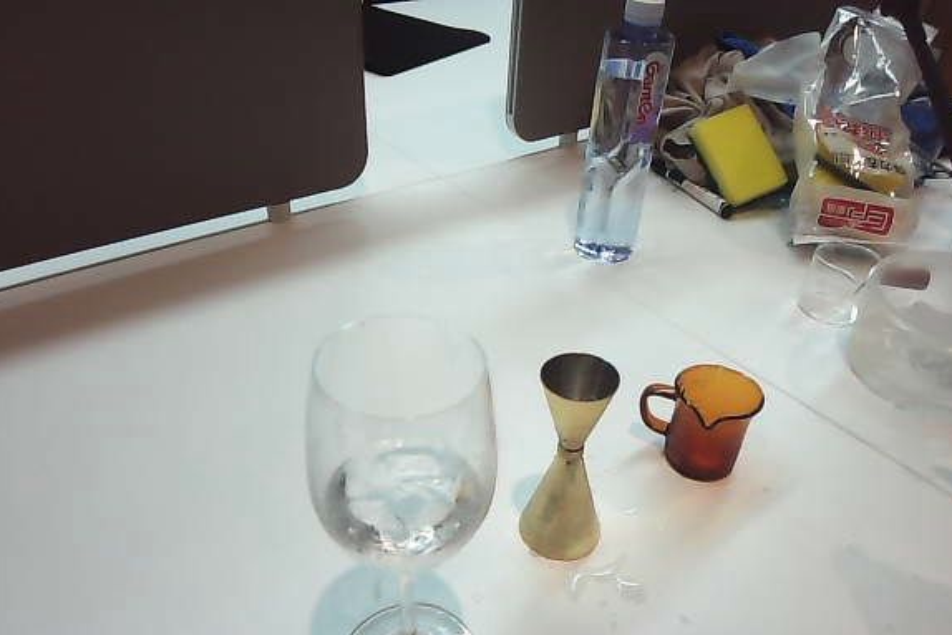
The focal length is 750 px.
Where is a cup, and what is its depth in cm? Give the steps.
Pixel: (717, 398)
Edge pixels: (670, 465), (718, 365)
Apparent span = √((718 − 670)² + (465 − 365)²) = 111 px
True span ≈ 7.8 cm
Depth = focal length × true span ÷ apparent span = 750 × 7.8 ÷ 111 = 52.7 cm
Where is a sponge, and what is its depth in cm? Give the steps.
Pixel: (732, 141)
Edge pixels: (717, 115), (760, 197)
Apparent span = √((760 − 717)² + (197 − 115)²) = 93 px
True span ≈ 10.4 cm
Depth = focal length × true span ÷ apparent span = 750 × 10.4 ÷ 93 = 83.9 cm
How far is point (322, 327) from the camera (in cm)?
63.7
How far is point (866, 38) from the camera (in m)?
0.82
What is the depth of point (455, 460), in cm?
27.5
